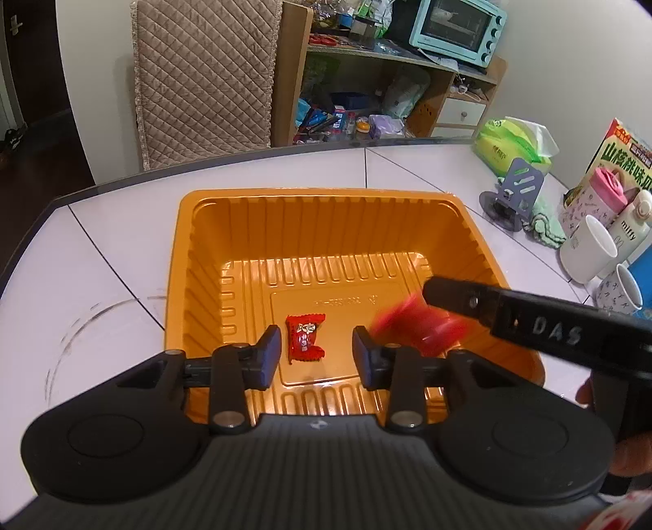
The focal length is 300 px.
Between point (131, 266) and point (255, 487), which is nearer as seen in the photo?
point (255, 487)

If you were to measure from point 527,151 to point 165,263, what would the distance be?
1.881ft

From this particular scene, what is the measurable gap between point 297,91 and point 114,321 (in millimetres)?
758

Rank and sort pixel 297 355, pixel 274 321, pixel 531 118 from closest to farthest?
pixel 297 355
pixel 274 321
pixel 531 118

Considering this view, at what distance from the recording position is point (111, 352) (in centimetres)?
20.6

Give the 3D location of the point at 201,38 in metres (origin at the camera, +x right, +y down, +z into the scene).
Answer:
(-0.332, -0.617, 0.639)

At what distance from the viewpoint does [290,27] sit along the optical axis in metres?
0.652

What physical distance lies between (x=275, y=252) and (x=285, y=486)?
253 millimetres

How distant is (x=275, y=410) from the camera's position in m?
0.208

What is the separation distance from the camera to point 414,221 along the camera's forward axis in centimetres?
30.1

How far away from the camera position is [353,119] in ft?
3.331

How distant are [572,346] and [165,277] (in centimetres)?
30.1

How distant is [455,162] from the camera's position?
48.7cm

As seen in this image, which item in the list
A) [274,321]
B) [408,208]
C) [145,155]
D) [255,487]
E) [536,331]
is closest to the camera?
[255,487]

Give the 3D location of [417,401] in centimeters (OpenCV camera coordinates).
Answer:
(2.4, 3.5, 6.6)

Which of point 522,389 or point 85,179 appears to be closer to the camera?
point 522,389

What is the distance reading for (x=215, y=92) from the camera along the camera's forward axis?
0.784m

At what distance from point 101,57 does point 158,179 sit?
0.873 metres

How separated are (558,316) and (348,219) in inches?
8.35

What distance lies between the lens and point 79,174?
1156mm

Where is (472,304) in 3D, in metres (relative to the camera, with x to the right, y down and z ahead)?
(0.079, 0.024, 0.143)

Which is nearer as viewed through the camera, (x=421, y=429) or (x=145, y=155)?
(x=421, y=429)

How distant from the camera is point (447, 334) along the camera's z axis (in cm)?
19.0
